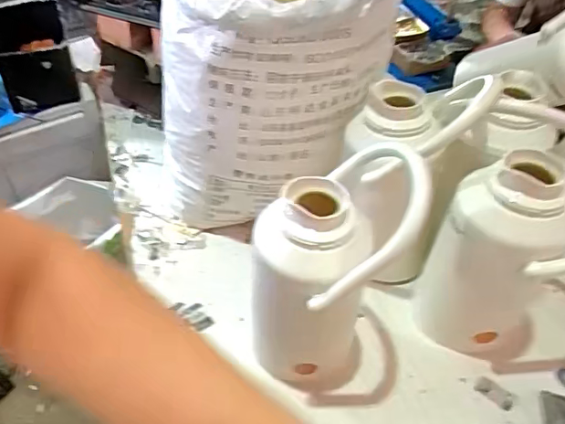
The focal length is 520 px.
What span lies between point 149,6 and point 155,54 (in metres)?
0.109

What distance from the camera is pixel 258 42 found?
0.717 m

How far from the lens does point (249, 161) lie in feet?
2.948

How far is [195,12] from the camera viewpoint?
73.9 centimetres

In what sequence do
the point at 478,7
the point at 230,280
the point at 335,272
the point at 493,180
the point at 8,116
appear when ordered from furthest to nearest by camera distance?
the point at 478,7 → the point at 8,116 → the point at 230,280 → the point at 493,180 → the point at 335,272

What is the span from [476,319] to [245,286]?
16.11 inches

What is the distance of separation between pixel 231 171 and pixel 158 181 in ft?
1.079

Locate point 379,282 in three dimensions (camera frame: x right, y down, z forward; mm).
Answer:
(175, 129, 984)

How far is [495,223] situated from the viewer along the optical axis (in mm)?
721

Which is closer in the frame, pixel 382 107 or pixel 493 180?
pixel 493 180

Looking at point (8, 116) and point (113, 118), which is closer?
point (8, 116)

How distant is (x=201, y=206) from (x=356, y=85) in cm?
38.5

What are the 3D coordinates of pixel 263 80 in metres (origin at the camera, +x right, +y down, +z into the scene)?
(-0.030, -0.197, 0.771)

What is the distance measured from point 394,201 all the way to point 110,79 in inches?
42.04

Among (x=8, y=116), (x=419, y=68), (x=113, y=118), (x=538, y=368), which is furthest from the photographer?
(x=419, y=68)

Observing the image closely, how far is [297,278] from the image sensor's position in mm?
650

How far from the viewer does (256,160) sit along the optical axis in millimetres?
898

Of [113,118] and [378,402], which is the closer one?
[378,402]

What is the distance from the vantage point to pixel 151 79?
1.316 m

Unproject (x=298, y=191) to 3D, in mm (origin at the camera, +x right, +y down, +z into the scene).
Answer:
(19, -27, 673)

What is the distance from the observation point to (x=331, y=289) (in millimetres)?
635

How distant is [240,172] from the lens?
924mm

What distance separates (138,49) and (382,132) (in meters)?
0.717
